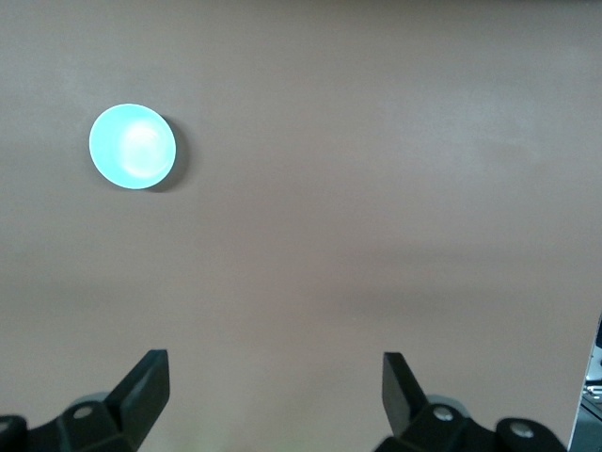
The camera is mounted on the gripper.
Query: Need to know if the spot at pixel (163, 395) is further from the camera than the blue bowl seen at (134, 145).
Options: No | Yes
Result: No
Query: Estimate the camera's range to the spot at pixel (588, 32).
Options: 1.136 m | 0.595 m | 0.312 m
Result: 0.595 m
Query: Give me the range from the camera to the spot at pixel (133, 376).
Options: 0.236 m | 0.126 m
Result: 0.126 m
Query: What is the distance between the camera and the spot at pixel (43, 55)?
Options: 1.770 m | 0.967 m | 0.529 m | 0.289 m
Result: 0.529 m
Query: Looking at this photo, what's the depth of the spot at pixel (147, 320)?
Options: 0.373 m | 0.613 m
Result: 0.613 m
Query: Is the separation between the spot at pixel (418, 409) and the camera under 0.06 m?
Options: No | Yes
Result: No
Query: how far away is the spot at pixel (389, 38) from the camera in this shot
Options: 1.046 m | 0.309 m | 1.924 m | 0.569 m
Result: 0.569 m
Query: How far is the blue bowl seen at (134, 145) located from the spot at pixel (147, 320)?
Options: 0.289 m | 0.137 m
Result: 0.289 m
